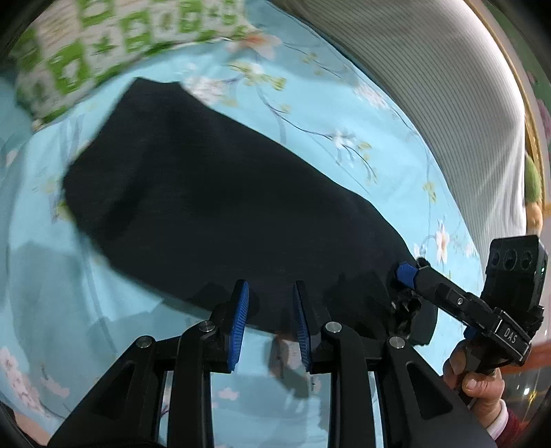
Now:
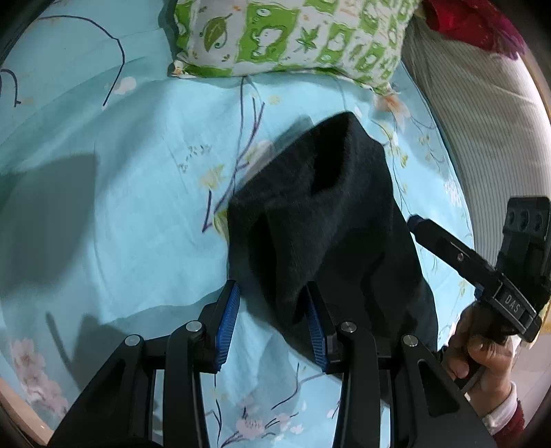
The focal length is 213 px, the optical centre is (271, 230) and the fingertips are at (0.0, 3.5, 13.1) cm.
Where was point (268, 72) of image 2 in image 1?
[98, 85]
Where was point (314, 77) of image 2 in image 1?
[143, 63]
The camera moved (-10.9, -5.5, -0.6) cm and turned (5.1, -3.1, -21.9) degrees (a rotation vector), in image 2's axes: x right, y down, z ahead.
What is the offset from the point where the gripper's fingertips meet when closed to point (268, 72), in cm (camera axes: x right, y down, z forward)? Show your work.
Same point in image 1: (98, 85)
Lens distortion: too large to triangulate
Depth by eye ≈ 15.0 cm
Right of the camera ≈ -0.2 cm
Down from the camera ≈ -13.9 cm
From the fingertips = (right, down, depth) − fingertips = (-0.2, -13.9, 15.0) − (0.0, 3.5, 13.1) = (-0.2, -17.4, 1.9) cm
Would the fingertips close on that exact spot? no
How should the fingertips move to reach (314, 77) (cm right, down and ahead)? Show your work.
Same point in image 1: (143, 63)
Lens distortion: too large to triangulate
Depth by eye ≈ 17.8 cm
Right of the camera ≈ 4.5 cm
Down from the camera ≈ -16.1 cm
From the fingertips = (right, down, depth) − fingertips = (4.5, -16.1, 17.8) − (0.0, 3.5, 13.1) = (4.5, -19.6, 4.7) cm
Would the fingertips close on that exact spot? no
